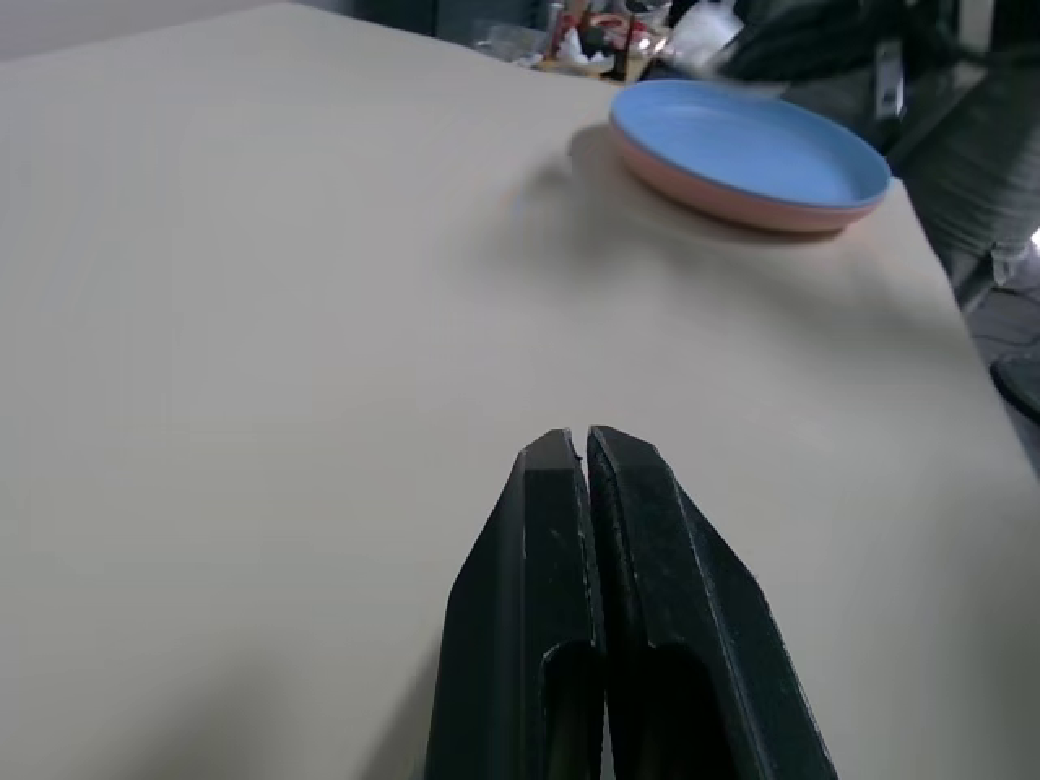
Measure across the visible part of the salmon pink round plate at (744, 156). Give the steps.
True size ≈ 17.9 cm
Edge pixels: (610, 123), (885, 192)
Size in pixels = √((885 − 610)² + (192 − 123)²) = 284 px
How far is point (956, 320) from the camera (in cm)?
34.1
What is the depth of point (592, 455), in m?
0.087
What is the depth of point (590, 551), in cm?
6.8
